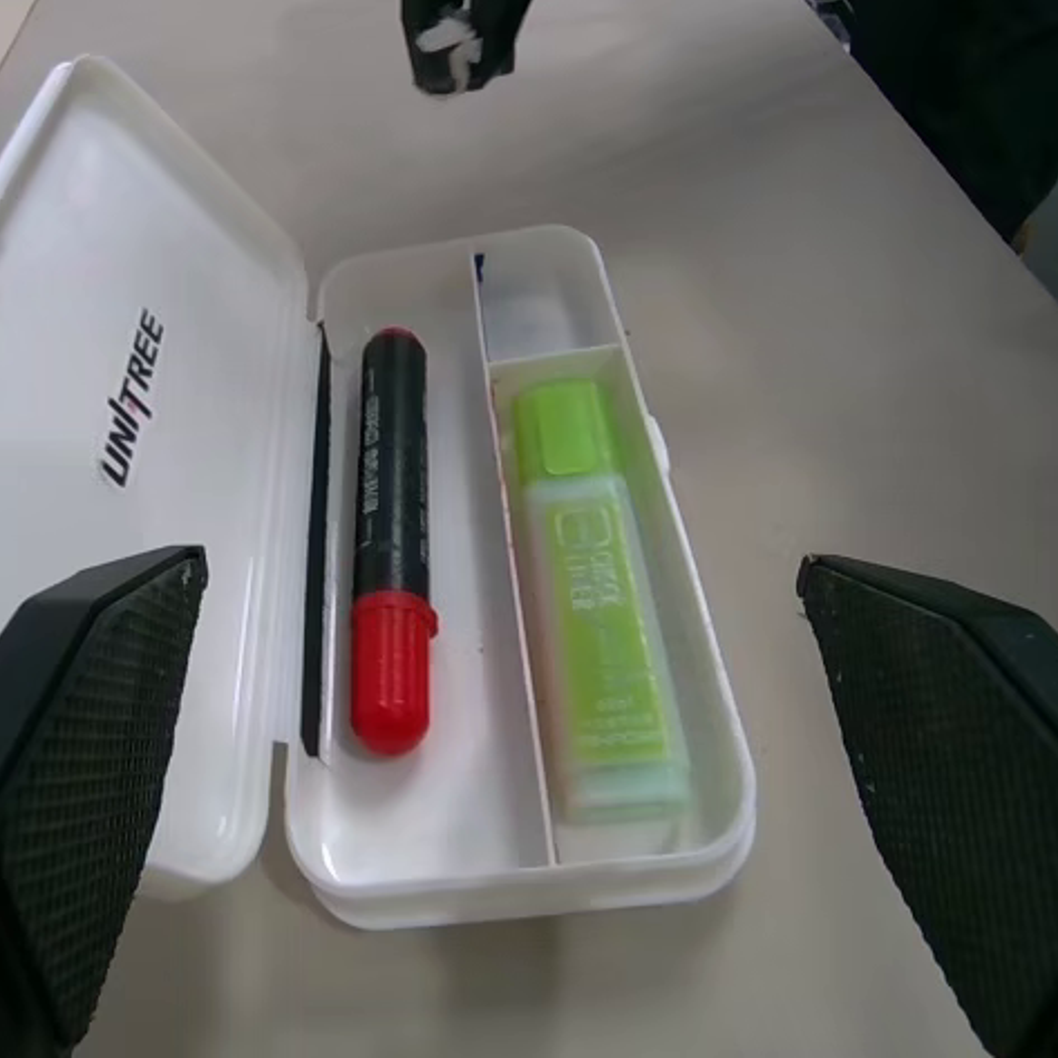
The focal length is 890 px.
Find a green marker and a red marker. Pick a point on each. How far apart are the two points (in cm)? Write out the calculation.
Green marker: pixel (598, 649), depth ≈ 17.8 cm
Red marker: pixel (394, 622), depth ≈ 19.2 cm
Gap across the image ≈ 4.2 cm
Depth gap = 19.2 - 17.8 = 1.4 cm
Total distance = sqrt(gap across the image^2 + depth gap^2) = sqrt(4.2^2 + 1.4^2) = 4.4 cm
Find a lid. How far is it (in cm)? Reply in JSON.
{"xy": [86, 397], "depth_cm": 17.1}
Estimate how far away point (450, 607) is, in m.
0.21
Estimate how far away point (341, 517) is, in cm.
22.4
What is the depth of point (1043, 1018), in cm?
6.2
